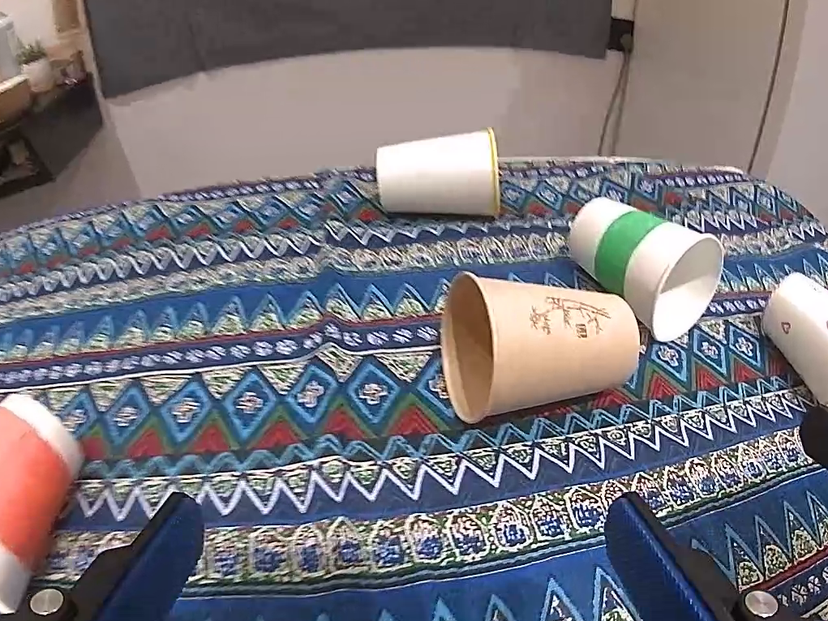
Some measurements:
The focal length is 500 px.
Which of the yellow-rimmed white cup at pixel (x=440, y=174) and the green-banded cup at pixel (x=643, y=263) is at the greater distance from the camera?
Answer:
The yellow-rimmed white cup.
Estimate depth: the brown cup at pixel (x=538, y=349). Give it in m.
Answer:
0.212 meters.
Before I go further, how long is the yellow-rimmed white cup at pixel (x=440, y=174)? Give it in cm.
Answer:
9.2 centimeters.
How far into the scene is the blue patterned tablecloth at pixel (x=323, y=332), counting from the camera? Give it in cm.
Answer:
29.0 centimeters.
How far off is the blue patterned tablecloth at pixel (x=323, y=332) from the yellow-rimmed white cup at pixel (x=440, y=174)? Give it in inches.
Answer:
6.2 inches.
